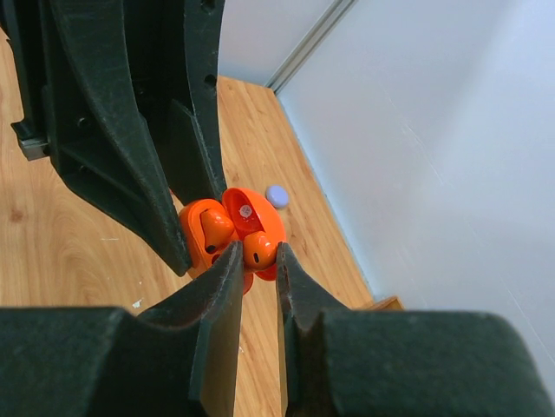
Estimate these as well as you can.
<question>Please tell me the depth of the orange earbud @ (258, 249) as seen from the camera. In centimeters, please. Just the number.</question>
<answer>14.0</answer>
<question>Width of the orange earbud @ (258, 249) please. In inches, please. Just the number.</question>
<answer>0.5</answer>
